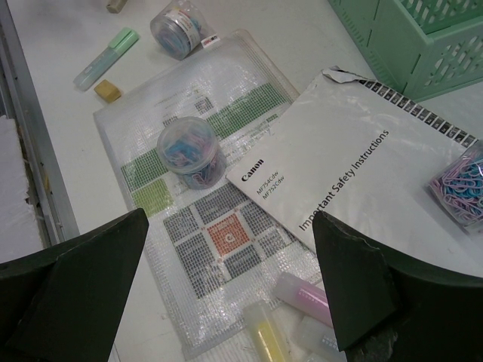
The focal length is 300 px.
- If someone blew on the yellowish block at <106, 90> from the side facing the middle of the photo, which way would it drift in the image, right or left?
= left
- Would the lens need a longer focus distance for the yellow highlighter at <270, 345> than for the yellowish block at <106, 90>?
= no
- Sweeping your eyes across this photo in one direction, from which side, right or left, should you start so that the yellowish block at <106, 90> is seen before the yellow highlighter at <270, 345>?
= left
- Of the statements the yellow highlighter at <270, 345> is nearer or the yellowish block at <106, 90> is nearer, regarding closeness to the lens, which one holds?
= the yellow highlighter is nearer
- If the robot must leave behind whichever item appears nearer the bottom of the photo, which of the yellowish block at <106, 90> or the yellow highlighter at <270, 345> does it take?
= the yellowish block
